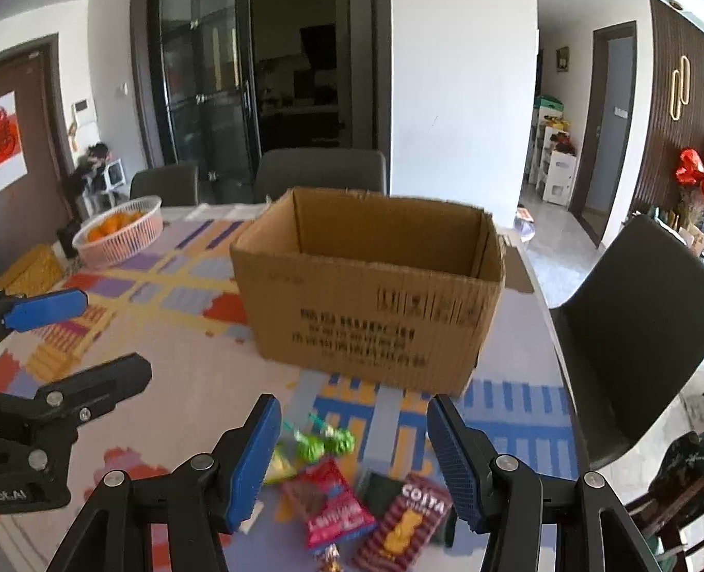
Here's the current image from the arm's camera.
proximity winner the point at (294, 225) vs the worktop at (195, 398) = The worktop at (195, 398)
nearest pick (the loosely piled snack packets at (339, 507), the cardboard box at (376, 316)) = The loosely piled snack packets
measured distance the point at (325, 321) to the loosely piled snack packets at (339, 507) = 0.16 meters
the striped maroon snack packet at (404, 527) distance from lens = 0.19 meters
